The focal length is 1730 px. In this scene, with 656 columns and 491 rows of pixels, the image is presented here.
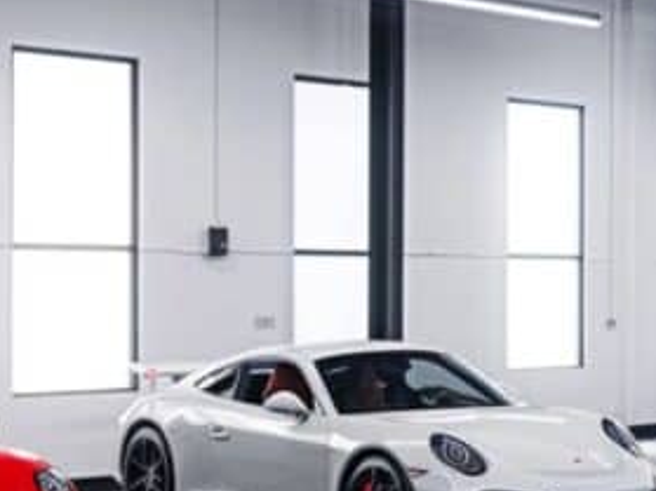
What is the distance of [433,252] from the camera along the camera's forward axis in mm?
16475

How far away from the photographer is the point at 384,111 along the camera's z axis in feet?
49.4

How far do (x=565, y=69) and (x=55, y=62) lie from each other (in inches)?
242

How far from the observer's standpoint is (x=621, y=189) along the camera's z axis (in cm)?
1847

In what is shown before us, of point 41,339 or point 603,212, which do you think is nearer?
point 41,339

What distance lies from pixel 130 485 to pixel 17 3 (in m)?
4.34

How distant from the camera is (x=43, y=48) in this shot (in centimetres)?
1361

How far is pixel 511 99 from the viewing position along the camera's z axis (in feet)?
57.0

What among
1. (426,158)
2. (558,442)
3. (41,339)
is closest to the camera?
(558,442)

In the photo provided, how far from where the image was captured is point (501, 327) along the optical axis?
17.1 metres

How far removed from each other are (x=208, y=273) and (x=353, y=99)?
246 cm

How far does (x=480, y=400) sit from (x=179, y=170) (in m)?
5.19

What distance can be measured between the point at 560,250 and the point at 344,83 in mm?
3385

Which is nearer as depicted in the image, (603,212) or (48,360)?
(48,360)

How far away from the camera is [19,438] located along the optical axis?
13.3 metres

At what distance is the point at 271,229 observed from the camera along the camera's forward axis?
15.0m

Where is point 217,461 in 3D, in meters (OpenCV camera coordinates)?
(-0.65, 1.28, 10.22)

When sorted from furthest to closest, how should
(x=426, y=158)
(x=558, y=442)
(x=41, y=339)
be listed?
(x=426, y=158)
(x=41, y=339)
(x=558, y=442)

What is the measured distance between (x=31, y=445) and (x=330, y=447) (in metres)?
4.54

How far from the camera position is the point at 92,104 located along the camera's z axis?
13981mm

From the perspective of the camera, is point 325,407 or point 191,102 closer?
point 325,407

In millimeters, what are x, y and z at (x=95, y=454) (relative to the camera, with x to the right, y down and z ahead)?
(-1841, 1656, 13686)

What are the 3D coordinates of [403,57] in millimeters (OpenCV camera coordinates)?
(658, -1635, 15224)
